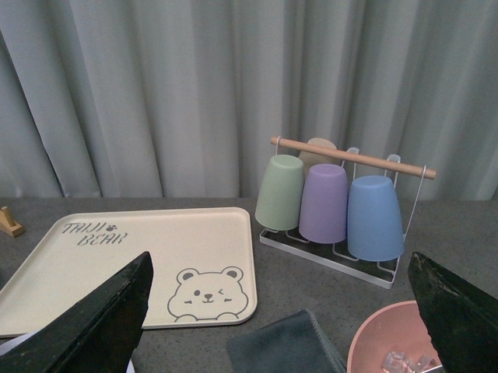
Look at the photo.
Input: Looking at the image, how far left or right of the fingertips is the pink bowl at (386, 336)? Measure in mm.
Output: 139 right
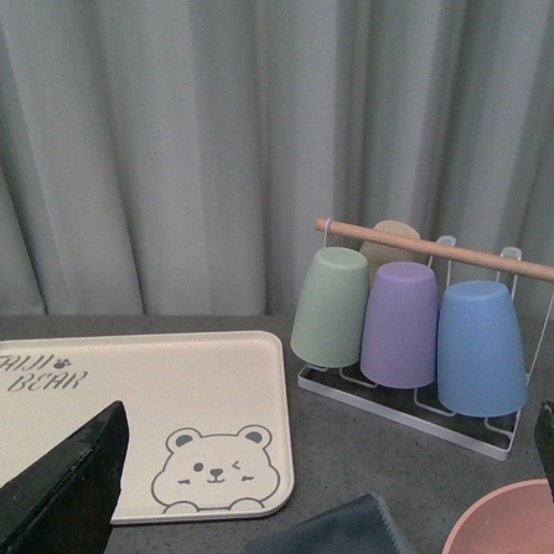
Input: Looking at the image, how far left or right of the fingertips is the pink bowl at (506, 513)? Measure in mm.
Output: 141 right
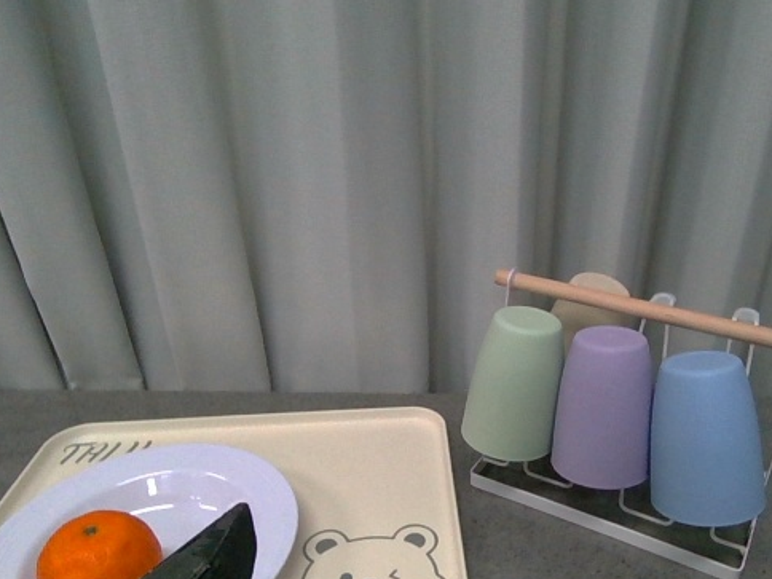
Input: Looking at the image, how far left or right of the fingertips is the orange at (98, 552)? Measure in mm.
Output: 235 left
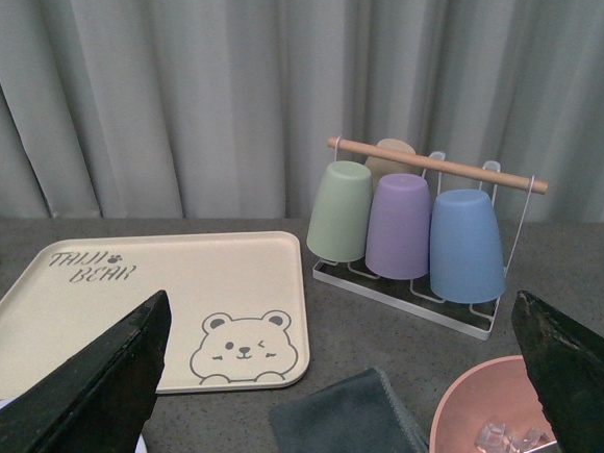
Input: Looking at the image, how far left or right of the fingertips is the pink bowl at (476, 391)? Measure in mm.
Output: 131 right
